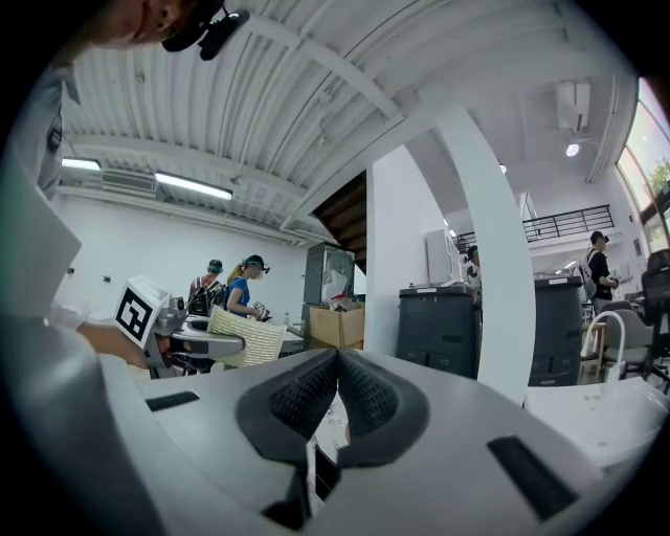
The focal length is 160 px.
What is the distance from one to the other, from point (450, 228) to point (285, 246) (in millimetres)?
5874

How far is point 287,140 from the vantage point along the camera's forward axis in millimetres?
1564

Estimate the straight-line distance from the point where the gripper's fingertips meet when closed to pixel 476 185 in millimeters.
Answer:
954

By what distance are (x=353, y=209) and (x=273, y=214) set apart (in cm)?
185.9

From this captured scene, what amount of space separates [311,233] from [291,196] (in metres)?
1.286

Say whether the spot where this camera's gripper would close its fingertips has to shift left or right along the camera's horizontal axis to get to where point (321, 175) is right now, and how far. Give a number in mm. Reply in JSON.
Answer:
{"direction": "left", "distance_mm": 221}

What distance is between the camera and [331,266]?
2200 millimetres

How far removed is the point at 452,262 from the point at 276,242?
149.77 inches

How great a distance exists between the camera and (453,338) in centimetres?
81.4

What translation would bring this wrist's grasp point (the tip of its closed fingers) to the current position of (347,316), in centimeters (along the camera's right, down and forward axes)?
(8.1, 32.6, 110.8)

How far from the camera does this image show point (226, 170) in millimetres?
1698

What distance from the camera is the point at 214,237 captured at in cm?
304.9

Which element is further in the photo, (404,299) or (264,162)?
(264,162)

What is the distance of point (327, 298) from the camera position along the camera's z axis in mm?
2073

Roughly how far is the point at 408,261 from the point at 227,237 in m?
3.754

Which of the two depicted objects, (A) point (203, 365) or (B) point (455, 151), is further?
(B) point (455, 151)

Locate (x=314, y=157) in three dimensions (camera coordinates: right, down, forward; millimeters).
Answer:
(-305, -1474, 1843)

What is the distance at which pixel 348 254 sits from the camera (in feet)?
7.942

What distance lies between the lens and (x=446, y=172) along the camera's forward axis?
3076 mm

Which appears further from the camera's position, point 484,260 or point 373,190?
point 373,190

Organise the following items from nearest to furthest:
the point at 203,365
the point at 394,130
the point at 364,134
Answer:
the point at 203,365
the point at 394,130
the point at 364,134

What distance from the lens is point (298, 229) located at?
3.484 meters

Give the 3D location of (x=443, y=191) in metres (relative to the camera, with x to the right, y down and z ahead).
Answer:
(2.962, -2.174, 3.704)

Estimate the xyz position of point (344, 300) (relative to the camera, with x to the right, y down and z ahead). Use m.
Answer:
(0.082, 0.363, 1.747)

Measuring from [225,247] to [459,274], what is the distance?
477.6 cm

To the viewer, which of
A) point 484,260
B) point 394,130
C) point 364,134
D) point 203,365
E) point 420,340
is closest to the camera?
point 203,365

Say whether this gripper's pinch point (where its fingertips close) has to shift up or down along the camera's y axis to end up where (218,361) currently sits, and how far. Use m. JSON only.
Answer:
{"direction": "down", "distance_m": 0.091}
